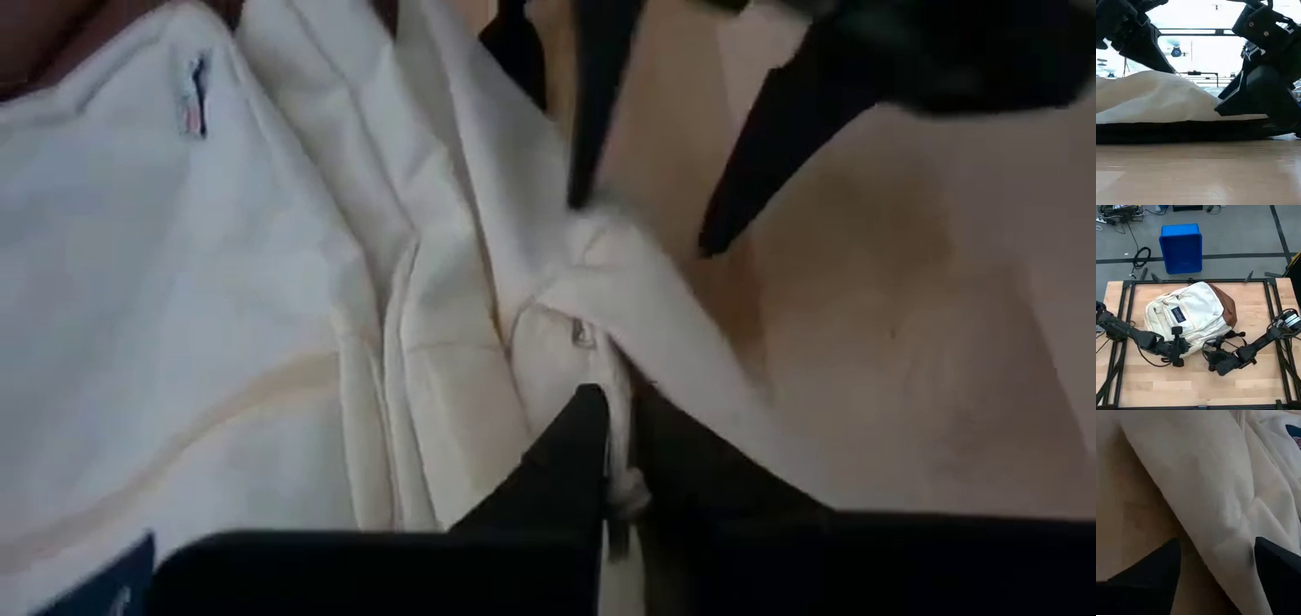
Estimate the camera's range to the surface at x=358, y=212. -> The camera's distance to the surface at x=358, y=212 comes out to 20.7 cm.
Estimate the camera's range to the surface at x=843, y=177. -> The camera's distance to the surface at x=843, y=177 comes out to 23.2 cm.
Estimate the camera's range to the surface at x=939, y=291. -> The camera's distance to the surface at x=939, y=291 comes out to 20.1 cm.
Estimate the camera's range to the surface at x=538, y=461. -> The camera's distance to the surface at x=538, y=461 comes out to 7.1 cm.
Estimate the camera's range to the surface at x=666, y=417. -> The camera's distance to the surface at x=666, y=417 comes out to 8.6 cm.
